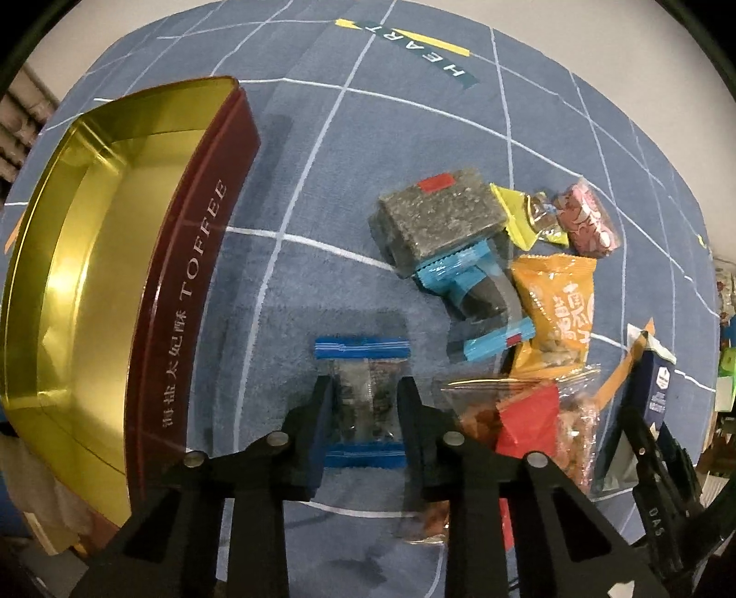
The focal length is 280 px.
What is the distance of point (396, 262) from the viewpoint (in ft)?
0.451

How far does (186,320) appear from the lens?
113 millimetres

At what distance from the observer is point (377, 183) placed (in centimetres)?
14.5

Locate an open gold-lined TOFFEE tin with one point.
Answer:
(106, 258)

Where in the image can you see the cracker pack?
(658, 391)

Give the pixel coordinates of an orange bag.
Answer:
[557,308]

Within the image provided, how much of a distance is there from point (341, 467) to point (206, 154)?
0.501ft

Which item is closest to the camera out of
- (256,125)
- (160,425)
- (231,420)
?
(160,425)

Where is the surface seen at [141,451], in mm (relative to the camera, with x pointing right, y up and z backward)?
(-93, -58, -79)

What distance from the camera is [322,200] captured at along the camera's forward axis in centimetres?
14.1

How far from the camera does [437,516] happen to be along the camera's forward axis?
0.110 m

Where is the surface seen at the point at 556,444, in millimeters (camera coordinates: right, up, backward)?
(100, -69, -113)

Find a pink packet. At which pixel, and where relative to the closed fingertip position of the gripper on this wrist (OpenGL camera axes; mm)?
[589, 226], offset (138, 89, 1)

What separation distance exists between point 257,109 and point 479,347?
0.654 ft

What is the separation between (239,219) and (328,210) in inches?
1.91

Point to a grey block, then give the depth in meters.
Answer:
[442, 221], 0.118 meters

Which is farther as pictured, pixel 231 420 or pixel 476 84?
pixel 476 84

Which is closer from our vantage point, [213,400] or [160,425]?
[160,425]

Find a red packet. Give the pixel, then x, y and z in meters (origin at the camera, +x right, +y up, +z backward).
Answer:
(529, 414), at (0.070, -0.044, -0.102)

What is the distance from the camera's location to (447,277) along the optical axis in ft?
0.411

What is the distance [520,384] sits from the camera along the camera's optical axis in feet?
0.400

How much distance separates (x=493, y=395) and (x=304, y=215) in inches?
5.11

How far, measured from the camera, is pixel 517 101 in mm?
170
